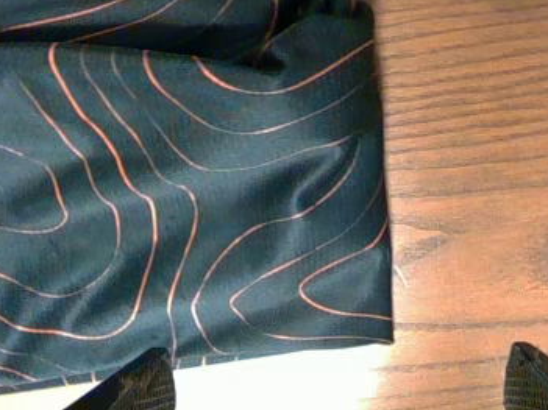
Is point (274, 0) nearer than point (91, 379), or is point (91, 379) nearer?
point (274, 0)

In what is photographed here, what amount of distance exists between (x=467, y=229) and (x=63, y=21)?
17.2 centimetres

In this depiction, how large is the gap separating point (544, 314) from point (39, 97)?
23.0cm

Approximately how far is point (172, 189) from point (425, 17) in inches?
4.54

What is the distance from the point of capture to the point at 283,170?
0.200 metres

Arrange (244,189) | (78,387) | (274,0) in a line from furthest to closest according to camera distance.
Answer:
(78,387)
(244,189)
(274,0)

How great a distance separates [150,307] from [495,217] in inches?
6.01

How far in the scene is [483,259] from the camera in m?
0.213

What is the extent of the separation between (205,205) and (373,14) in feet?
0.318

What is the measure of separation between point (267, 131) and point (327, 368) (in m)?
0.118

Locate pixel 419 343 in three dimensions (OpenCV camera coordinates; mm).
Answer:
(68, 65, 232)

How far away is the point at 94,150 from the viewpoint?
200mm

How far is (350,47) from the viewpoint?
176 millimetres

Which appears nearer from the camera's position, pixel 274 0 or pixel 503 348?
pixel 274 0

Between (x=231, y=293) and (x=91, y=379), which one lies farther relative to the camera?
(x=91, y=379)

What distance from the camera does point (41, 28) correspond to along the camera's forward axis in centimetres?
18.3

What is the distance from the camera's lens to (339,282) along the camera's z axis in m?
0.219

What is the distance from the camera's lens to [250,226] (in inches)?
8.27

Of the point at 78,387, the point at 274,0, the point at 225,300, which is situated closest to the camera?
the point at 274,0

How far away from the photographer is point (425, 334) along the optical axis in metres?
0.230

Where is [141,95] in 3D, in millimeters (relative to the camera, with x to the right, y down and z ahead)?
(-47, -40, 191)

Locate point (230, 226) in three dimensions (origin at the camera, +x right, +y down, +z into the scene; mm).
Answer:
(-17, 9, 210)

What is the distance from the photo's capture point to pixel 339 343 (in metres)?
0.232
